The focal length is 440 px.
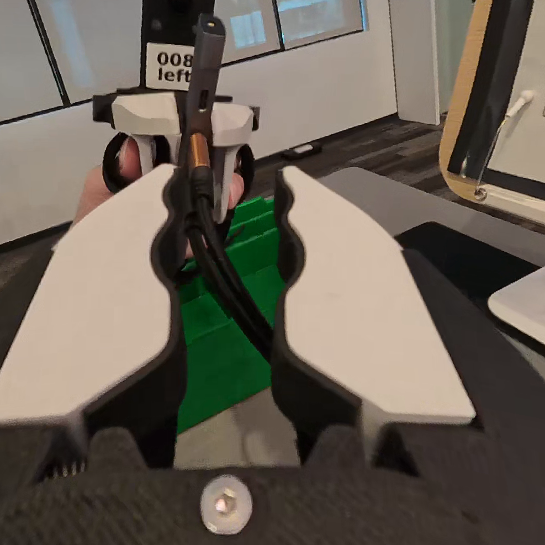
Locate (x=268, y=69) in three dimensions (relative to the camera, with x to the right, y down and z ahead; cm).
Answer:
(-3.4, -145.6, 293.8)

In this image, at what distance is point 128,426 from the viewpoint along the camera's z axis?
73 mm

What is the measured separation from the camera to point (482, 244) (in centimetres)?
59.4

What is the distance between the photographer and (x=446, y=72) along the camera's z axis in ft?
10.953

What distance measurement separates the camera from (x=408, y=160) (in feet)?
9.241

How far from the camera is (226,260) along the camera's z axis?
0.137 m

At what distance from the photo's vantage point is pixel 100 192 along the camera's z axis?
0.795 ft

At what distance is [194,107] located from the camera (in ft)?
0.474

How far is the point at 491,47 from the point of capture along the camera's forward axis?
0.397 meters

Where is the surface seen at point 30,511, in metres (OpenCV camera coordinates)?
(-0.027, 0.026, 0.053)

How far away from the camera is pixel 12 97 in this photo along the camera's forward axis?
235.7 cm
